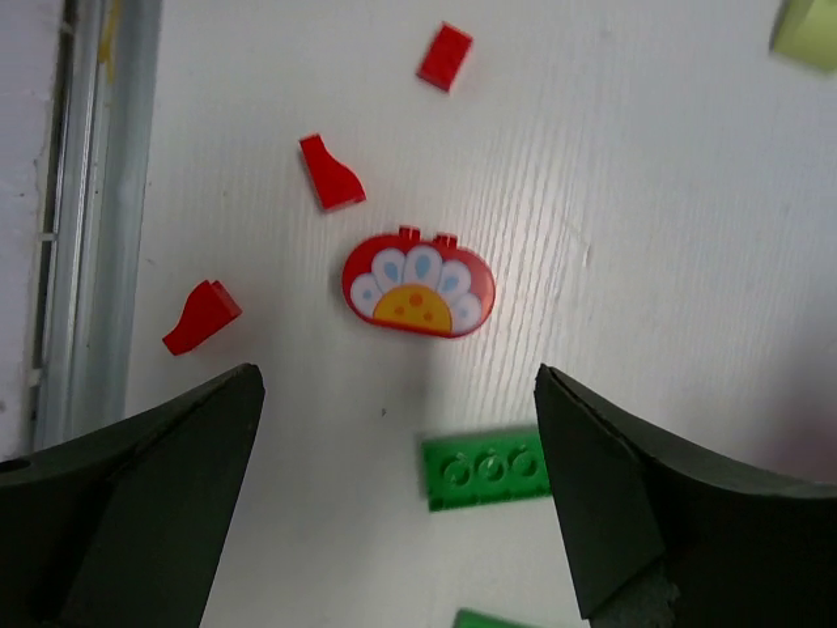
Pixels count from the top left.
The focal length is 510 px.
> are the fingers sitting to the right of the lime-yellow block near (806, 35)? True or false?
false
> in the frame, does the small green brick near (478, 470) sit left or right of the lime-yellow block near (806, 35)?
left
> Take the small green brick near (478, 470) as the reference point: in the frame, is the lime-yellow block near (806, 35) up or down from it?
up
